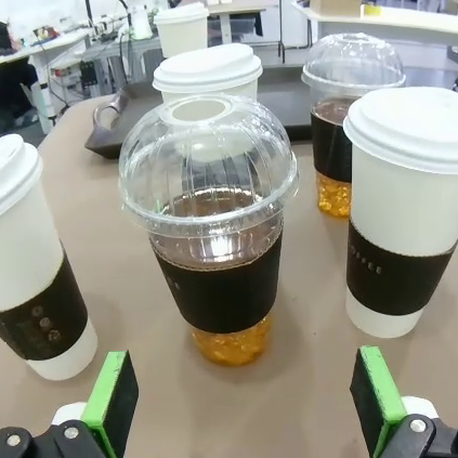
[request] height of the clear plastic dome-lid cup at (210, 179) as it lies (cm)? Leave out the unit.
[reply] 17.6
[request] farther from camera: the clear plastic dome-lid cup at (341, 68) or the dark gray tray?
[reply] dark gray tray
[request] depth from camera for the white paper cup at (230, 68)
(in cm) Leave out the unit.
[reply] 26.8
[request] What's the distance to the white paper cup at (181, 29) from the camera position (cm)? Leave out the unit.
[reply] 52.8
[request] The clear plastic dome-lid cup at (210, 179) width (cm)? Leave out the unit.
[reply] 7.9
